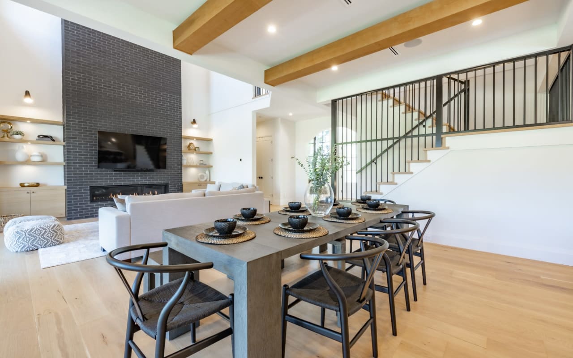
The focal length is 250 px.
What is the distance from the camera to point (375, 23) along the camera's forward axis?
9.97 ft

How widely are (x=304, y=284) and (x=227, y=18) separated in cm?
262

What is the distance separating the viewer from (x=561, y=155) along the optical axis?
9.66ft

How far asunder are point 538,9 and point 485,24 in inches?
18.0

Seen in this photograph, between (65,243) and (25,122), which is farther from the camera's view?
(25,122)

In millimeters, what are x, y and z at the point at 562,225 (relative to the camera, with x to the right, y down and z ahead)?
(3225, 548, 2936)

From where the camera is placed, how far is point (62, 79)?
543cm

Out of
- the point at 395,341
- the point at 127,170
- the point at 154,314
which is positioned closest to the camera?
the point at 154,314

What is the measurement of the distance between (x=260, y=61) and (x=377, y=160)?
3.44m

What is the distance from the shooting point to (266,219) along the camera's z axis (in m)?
1.92

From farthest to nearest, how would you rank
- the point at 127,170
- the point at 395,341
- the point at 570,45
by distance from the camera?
the point at 127,170, the point at 570,45, the point at 395,341

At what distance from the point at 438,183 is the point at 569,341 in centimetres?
240

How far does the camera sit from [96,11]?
8.37 feet

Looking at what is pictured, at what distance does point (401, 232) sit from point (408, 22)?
2424 mm

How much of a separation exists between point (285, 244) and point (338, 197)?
507 cm

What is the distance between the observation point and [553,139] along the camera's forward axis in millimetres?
2959

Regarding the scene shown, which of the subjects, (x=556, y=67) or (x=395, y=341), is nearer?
(x=395, y=341)

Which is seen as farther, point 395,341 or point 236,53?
point 236,53

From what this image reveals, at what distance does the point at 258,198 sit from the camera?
4.30 m

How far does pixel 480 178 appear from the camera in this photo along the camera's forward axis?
3.43 metres

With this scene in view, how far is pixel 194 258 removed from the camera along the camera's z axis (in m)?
1.35

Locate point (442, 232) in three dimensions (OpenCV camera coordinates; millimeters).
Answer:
(2303, 781, 3691)

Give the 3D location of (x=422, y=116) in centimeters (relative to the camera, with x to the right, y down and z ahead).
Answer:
(297, -136, 547)
